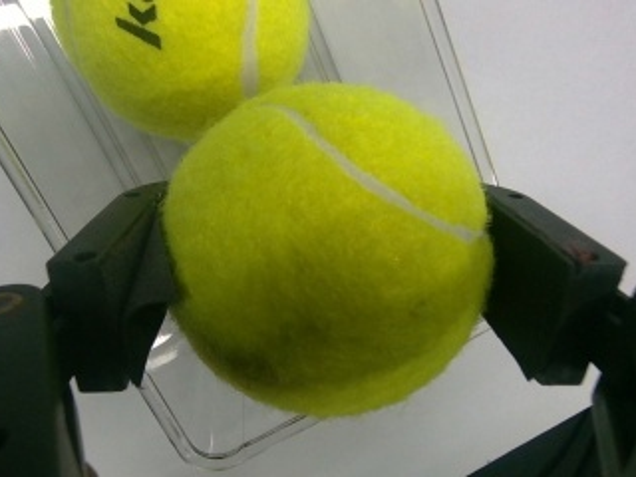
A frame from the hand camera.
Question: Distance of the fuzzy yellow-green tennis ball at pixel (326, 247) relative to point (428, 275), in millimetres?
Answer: 18 mm

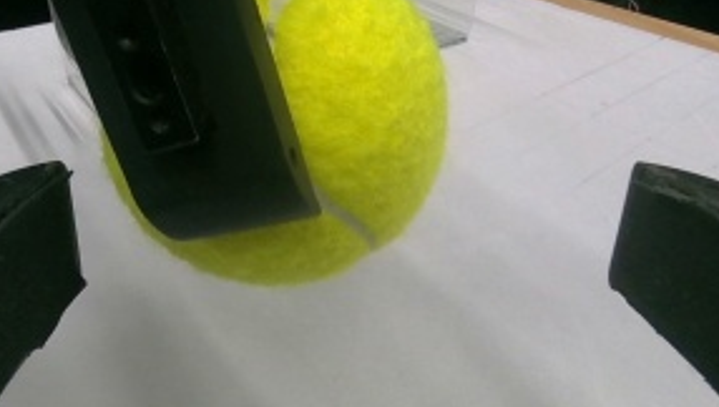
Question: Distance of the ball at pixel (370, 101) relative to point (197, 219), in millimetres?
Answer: 31 mm

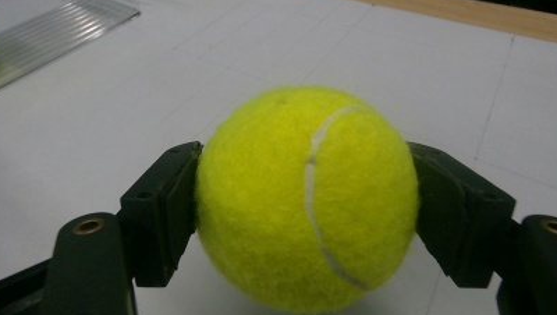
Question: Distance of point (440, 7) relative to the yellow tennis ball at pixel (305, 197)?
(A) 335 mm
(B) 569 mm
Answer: (A)

